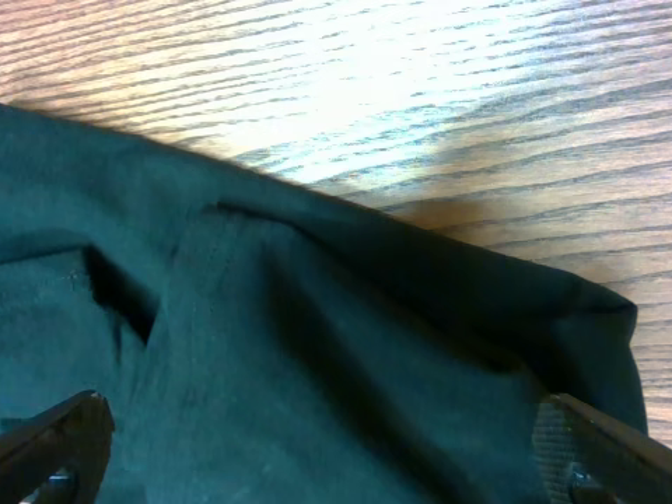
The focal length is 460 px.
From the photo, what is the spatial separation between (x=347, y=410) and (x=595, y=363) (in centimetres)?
9.3

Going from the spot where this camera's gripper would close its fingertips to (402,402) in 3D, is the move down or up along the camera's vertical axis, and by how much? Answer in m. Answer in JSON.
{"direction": "down", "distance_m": 0.023}

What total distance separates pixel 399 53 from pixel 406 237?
2.69 inches

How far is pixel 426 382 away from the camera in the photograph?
0.561 ft

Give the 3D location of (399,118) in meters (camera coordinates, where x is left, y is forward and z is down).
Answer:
(-0.024, 0.173, -0.051)

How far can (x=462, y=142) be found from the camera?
0.171 meters

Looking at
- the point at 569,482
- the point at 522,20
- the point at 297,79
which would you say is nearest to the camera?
the point at 569,482

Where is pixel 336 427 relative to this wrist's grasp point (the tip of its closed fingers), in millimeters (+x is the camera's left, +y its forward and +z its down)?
(-3, 75, 31)

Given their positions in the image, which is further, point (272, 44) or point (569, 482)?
point (272, 44)

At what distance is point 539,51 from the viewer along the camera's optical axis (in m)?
0.158

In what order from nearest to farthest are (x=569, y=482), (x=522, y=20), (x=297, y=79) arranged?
(x=569, y=482) < (x=522, y=20) < (x=297, y=79)

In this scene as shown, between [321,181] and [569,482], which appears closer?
[569,482]

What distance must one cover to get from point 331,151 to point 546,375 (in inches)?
4.72

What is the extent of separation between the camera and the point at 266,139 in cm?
18.6

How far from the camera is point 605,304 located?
17.3 cm

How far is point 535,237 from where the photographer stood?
0.575 ft

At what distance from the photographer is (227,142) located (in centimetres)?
19.0

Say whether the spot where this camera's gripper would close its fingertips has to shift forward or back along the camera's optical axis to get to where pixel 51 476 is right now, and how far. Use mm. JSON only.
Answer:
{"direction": "back", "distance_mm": 21}

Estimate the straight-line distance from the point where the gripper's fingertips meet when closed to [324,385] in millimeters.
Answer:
77

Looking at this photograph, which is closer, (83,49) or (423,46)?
(423,46)

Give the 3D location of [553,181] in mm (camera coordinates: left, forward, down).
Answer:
(-80, 168, -26)

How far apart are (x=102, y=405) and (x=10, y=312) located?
12.5cm

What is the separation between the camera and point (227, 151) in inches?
7.52

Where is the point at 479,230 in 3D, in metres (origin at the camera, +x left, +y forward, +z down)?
(-0.056, 0.179, -0.008)

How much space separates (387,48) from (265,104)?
0.052 meters

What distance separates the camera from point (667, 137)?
0.516ft

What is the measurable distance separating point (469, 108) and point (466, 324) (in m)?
0.082
